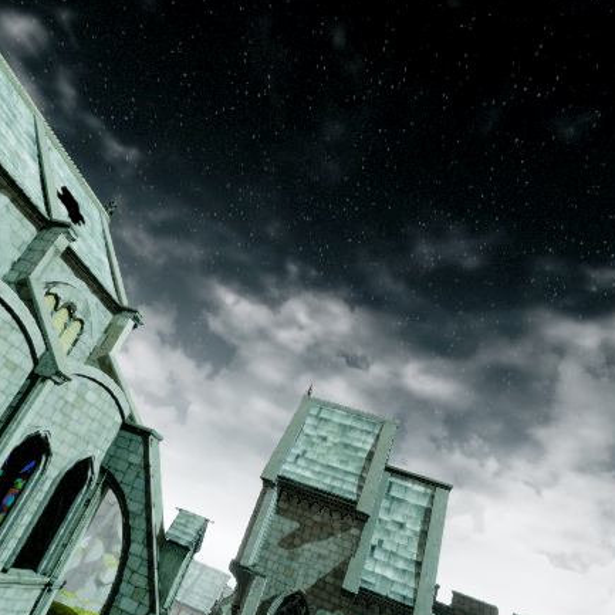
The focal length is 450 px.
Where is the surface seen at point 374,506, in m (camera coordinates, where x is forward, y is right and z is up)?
(21.76, 3.30, -10.00)

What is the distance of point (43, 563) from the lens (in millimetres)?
15604

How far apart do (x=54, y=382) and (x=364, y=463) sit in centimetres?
1498

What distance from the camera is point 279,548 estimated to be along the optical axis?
20.1 metres

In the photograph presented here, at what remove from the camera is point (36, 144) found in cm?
2004

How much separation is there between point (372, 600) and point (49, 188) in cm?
2173

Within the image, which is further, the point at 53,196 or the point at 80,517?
the point at 53,196

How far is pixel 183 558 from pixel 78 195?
1810 centimetres

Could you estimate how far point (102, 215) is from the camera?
26220 mm

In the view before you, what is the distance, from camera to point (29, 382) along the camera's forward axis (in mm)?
13462

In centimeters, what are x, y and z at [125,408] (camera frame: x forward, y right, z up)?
(1841, -763, -431)

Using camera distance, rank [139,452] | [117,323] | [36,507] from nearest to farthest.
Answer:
1. [36,507]
2. [139,452]
3. [117,323]

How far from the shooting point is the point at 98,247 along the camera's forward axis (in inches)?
910

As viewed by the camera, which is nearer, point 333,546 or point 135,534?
point 135,534

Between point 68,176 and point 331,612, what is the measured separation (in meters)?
23.9

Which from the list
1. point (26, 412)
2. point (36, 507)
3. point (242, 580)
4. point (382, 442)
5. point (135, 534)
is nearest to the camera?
point (26, 412)

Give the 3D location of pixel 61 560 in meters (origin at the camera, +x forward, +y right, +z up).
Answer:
(15.81, -9.25, -9.54)

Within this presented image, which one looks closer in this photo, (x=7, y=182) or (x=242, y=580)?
(x=7, y=182)

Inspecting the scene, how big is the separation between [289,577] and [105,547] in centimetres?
7070

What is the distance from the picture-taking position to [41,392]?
44.0 feet

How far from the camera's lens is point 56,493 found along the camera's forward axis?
17371mm

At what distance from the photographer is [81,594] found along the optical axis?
65798 mm

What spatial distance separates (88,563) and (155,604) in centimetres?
7338
